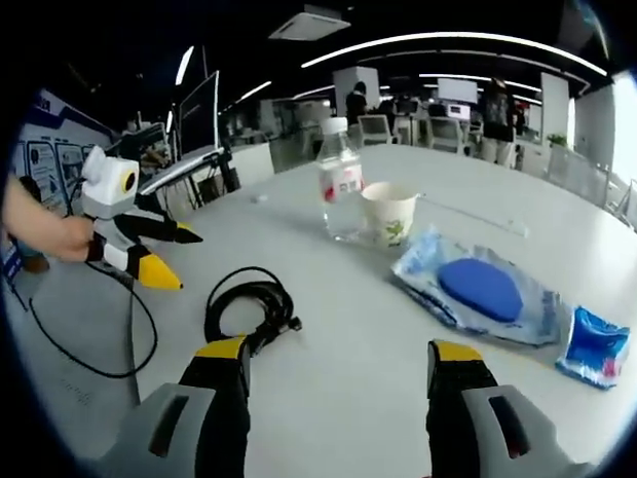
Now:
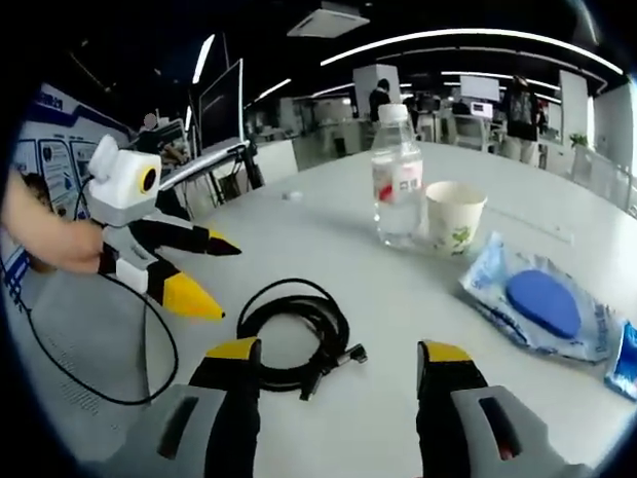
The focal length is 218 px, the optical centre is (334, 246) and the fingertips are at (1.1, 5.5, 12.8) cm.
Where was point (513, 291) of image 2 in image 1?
[444, 277]
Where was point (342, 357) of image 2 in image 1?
[283, 326]
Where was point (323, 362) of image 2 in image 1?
[266, 330]
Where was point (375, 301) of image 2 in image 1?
[317, 285]
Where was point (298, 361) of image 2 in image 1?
[248, 330]
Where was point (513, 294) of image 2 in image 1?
[444, 279]
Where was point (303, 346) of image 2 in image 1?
[255, 320]
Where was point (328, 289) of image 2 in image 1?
[276, 274]
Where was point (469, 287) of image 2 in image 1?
[399, 273]
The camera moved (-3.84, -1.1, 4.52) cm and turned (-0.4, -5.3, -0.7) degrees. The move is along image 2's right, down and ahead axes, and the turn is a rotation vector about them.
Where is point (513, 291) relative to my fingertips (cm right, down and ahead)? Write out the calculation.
Same point in image 1: (444, 277)
Lens distortion: too large to triangulate
Estimated depth ≈ 16.2 cm
Right of the camera ≈ 18.2 cm
Down from the camera ≈ 4.5 cm
From the fingertips = (right, down, depth) − fingertips = (18.2, 4.5, 16.2) − (1.1, 5.5, 12.8) = (17.1, -1.0, 3.4) cm
Would the fingertips close on that exact spot? no
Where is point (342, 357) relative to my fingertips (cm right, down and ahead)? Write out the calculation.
Same point in image 1: (283, 326)
Lens distortion: too large to triangulate
Estimated depth ≈ 14.9 cm
Right of the camera ≈ 0.6 cm
Down from the camera ≈ 8.3 cm
From the fingertips = (right, down, depth) − fingertips = (0.6, 8.3, 14.9) − (1.1, 5.5, 12.8) = (-0.5, 2.8, 2.1) cm
Would the fingertips close on that exact spot? no
